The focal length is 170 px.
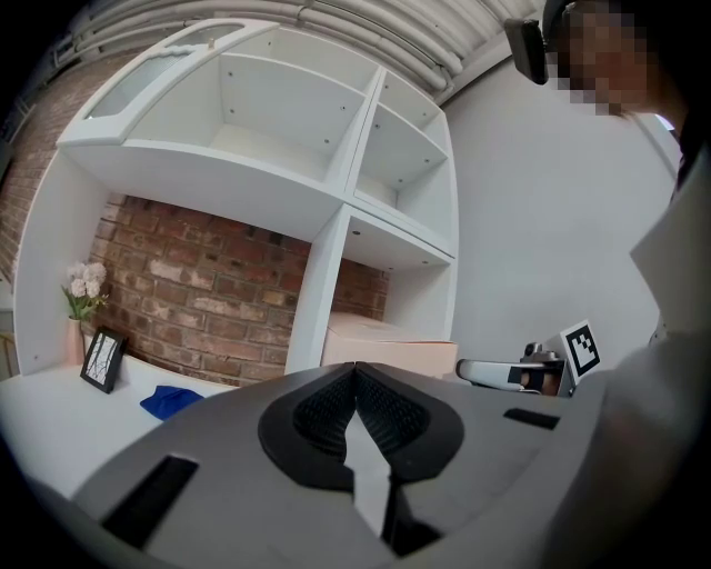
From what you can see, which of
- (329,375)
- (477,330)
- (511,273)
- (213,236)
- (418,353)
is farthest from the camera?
(477,330)

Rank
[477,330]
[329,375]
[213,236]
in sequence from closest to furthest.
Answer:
1. [329,375]
2. [213,236]
3. [477,330]

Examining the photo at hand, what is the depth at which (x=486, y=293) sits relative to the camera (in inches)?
20.78

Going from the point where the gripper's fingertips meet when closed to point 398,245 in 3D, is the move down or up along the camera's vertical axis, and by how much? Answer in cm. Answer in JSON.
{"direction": "up", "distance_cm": 12.7}

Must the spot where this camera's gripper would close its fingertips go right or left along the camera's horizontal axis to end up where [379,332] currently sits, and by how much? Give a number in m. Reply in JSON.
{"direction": "right", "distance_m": 0.033}

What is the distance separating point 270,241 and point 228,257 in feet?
0.430

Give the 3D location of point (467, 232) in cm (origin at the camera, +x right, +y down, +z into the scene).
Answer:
(49.5, -22.3, 64.4)

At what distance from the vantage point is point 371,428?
3.23 inches

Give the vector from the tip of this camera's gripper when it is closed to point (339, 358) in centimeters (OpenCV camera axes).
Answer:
(-2.6, 3.5, 7.8)

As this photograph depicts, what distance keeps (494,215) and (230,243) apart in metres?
0.944

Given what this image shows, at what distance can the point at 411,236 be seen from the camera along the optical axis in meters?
0.292

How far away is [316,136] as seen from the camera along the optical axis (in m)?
0.405

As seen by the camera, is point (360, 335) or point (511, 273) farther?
point (511, 273)

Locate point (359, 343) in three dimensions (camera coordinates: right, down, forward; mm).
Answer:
(6, 72, 195)

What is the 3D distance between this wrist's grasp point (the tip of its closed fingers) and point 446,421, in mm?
70

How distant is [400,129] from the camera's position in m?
0.342

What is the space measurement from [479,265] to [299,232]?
0.652 m

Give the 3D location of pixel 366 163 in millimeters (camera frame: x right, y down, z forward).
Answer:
(38, -397, 489)

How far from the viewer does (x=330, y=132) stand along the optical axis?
38.9 centimetres

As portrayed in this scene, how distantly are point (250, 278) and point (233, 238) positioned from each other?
12.9 centimetres

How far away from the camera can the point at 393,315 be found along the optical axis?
480 millimetres

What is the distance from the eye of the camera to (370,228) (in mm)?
269

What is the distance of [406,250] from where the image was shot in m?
0.332

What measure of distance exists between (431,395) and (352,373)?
50 millimetres

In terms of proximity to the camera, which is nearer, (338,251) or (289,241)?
(338,251)

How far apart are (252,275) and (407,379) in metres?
0.489
